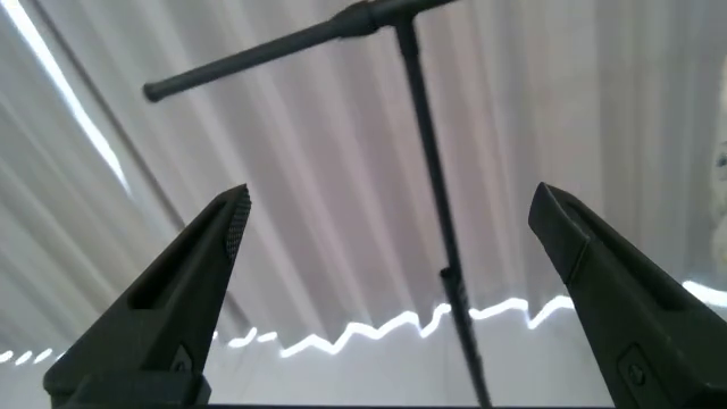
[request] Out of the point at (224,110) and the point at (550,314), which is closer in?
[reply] the point at (224,110)
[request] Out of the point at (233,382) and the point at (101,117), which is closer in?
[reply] the point at (101,117)
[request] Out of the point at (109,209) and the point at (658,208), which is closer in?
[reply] the point at (658,208)
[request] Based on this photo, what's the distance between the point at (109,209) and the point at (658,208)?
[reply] 1.84 m
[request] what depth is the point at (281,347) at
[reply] 1.52 m
